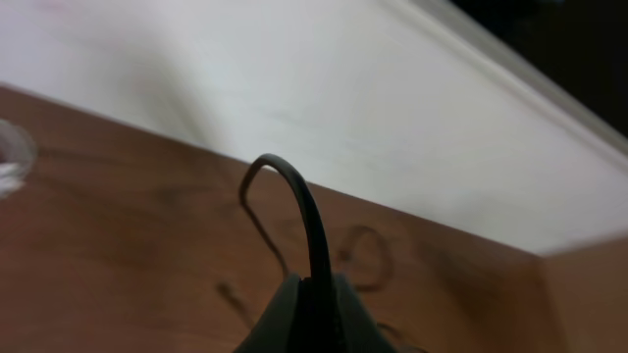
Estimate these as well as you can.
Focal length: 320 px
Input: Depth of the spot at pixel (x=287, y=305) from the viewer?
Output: 7.1 centimeters
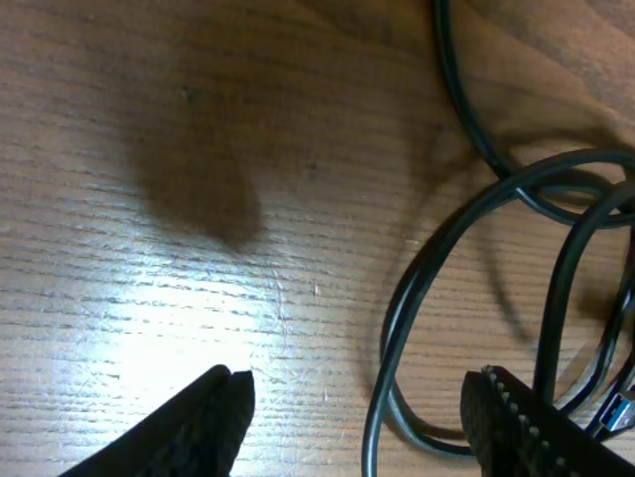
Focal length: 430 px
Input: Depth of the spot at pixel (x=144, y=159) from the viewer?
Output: 11.1 centimeters
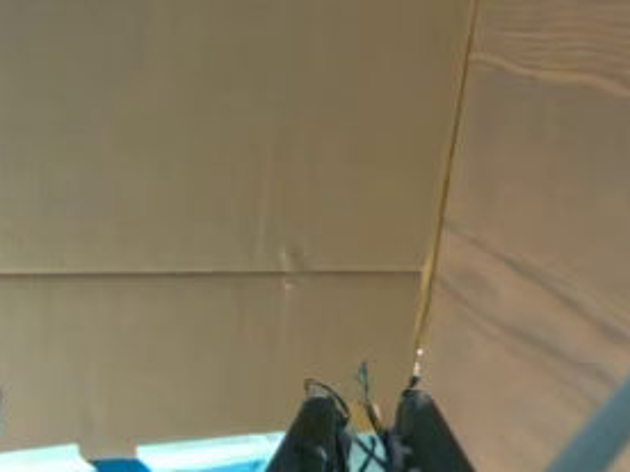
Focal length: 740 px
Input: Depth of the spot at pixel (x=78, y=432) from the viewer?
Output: 82.4 centimeters
